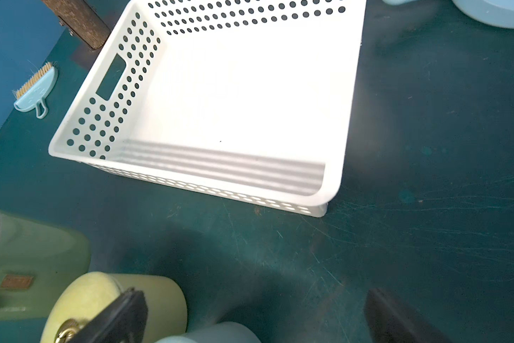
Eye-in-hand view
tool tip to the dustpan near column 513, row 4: 35.5 centimetres.
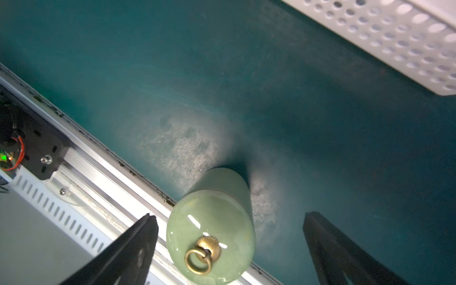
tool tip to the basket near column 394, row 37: 23.2 centimetres.
